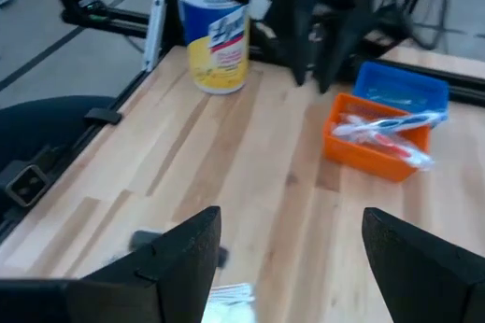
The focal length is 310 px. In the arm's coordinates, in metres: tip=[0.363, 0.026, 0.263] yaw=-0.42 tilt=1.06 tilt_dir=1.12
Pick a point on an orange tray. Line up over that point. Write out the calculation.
Orange tray: pixel (377, 147)
Where the gripper would land: below the image
Offset right in the image ≈ 0.171 m
Offset up in the image ≈ 0.262 m
Image right, in the arm's axes = (cos(yaw), sin(yaw)) = (cos(-0.42), sin(-0.42)) = (0.913, -0.408)
Image up, in the arm's axes = (-sin(yaw), cos(yaw)) = (0.408, 0.913)
Move = offset right · image right + offset up · image up = 0.171 · (0.913, -0.408) + 0.262 · (0.408, 0.913) = (0.263, 0.169) m
New position = tip + move = (0.363, 0.026) + (0.263, 0.169) = (0.626, 0.195) m
Length of the move = √(0.263² + 0.169²) = 0.313 m
Lined up before moving (within 0.02 m)? 0.313 ≥ 0.02, so no
